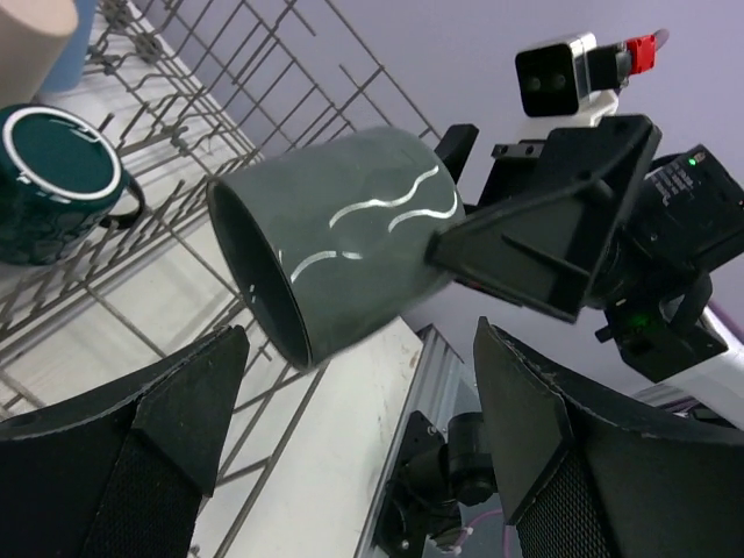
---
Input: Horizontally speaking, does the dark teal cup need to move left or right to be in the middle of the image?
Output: Right
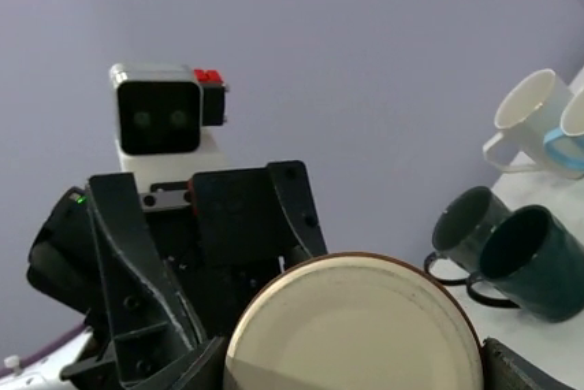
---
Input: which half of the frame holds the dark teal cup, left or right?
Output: Right
